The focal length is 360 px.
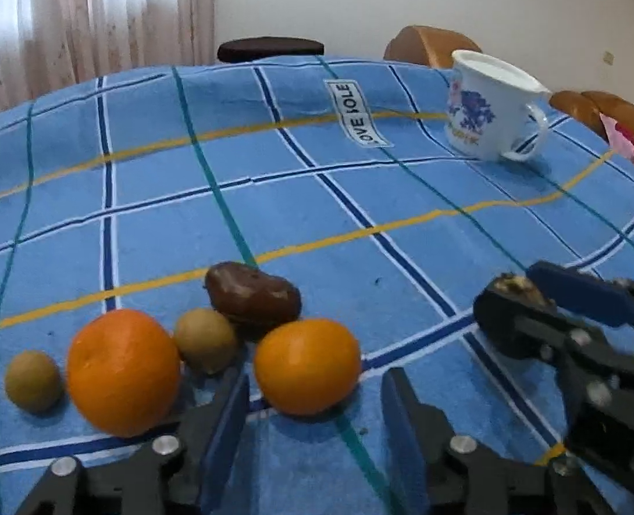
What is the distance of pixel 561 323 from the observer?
0.096 m

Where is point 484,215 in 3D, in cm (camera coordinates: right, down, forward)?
(12.5, -3.3, 24.3)

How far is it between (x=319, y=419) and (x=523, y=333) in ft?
0.268

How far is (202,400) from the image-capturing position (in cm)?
12.8

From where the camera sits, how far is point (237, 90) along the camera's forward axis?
0.297 metres

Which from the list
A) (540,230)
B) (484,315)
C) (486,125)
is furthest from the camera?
(486,125)

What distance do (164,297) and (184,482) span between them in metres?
0.114

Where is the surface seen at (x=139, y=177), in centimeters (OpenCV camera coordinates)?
(-13.5, -6.4, 24.5)

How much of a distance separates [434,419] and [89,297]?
170mm

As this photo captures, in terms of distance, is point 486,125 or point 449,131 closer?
point 486,125

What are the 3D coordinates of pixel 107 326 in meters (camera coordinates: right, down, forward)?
(-0.073, 0.023, 0.107)

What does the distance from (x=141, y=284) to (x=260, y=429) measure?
98 mm

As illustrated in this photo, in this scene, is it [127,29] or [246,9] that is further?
[246,9]

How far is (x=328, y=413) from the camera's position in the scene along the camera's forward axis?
0.129 m

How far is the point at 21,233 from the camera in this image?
0.193m

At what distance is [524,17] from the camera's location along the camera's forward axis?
1.722 meters

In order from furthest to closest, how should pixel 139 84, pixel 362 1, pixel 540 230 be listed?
pixel 362 1 > pixel 139 84 > pixel 540 230

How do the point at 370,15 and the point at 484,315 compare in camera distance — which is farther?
the point at 370,15

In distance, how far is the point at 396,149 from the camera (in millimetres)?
313

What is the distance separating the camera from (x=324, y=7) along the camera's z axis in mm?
1912

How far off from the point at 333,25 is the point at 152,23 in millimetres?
1153

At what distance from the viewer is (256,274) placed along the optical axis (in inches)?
5.84

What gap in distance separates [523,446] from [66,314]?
0.226 m
